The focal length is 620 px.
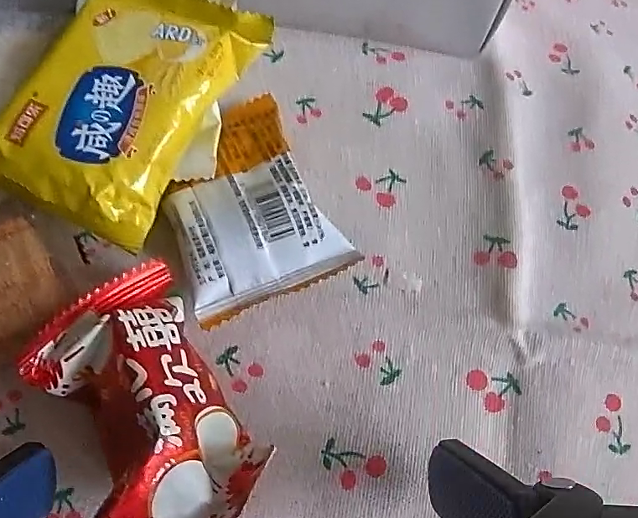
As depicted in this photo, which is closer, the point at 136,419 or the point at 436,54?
the point at 136,419

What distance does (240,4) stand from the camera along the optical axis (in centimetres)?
22.6

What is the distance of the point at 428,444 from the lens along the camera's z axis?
16.7 cm

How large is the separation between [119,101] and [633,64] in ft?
0.735

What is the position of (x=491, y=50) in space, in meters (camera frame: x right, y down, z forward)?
(0.073, -0.086, 0.243)

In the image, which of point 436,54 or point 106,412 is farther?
point 436,54

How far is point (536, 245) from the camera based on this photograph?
0.659ft

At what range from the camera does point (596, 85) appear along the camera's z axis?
0.243 metres

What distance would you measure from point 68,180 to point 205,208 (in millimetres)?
41

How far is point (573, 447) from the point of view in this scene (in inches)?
6.67

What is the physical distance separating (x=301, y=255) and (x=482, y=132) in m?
0.089

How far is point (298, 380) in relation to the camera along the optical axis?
6.76 inches

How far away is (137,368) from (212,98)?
0.089m

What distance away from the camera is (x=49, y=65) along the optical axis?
0.565 ft

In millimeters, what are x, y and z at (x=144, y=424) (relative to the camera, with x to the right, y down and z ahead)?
(-38, 37, 132)

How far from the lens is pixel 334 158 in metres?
0.210

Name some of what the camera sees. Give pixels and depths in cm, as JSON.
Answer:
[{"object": "red candy pack", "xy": [159, 423], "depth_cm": 13.0}]

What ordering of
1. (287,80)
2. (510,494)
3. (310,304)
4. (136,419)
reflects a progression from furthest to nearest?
(287,80) → (310,304) → (136,419) → (510,494)
